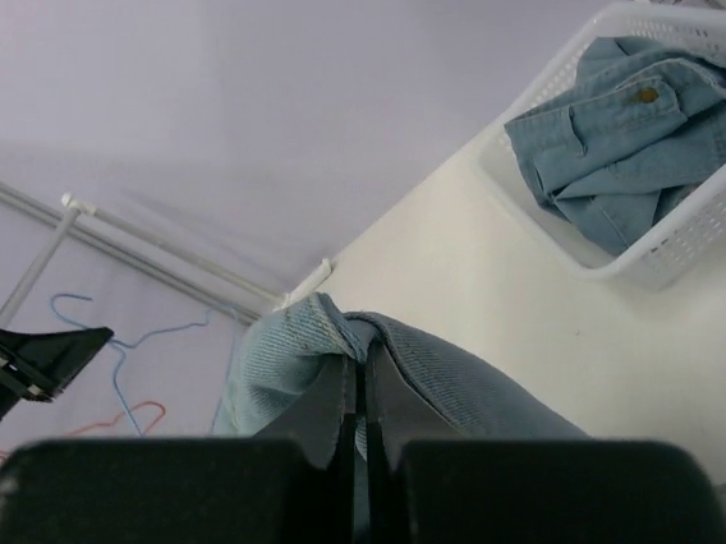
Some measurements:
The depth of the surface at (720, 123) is 0.483m.
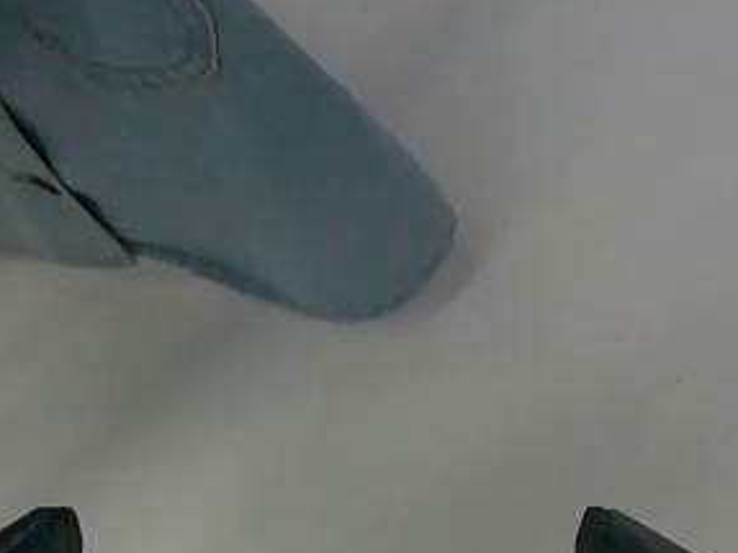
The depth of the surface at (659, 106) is 0.579m.
